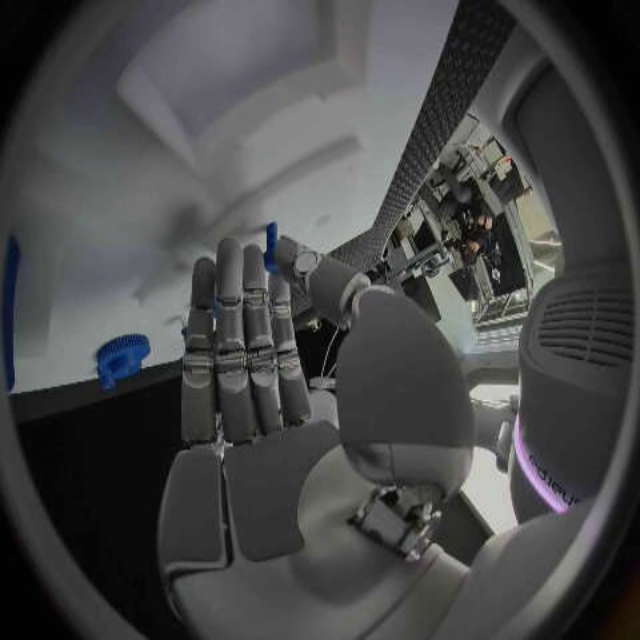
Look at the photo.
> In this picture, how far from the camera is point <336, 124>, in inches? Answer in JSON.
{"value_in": 2.9}
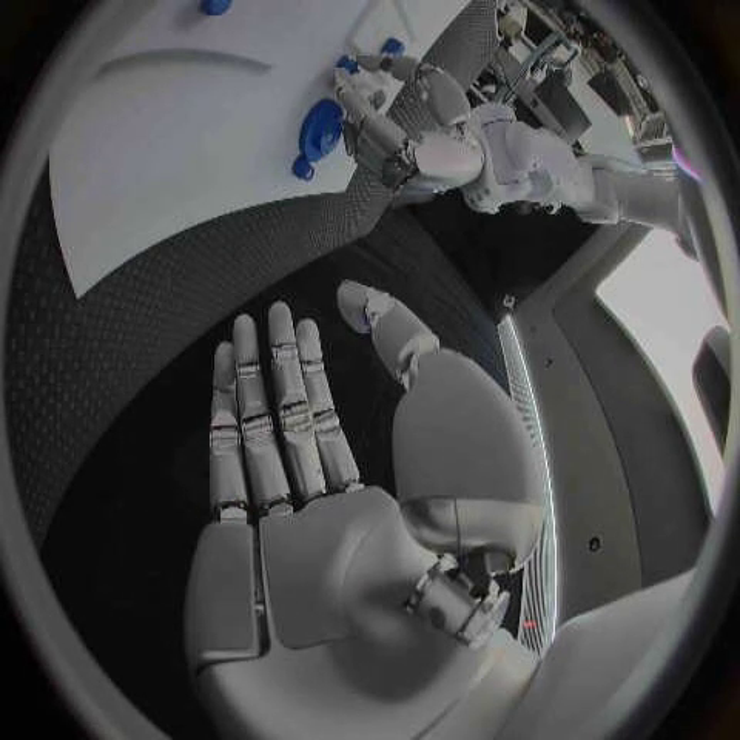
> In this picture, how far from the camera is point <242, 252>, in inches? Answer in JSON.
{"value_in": 8.3}
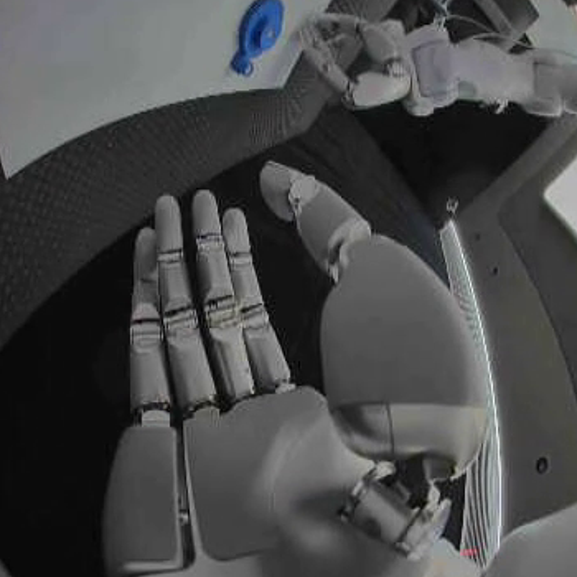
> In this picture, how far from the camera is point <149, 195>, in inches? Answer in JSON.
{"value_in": 9.2}
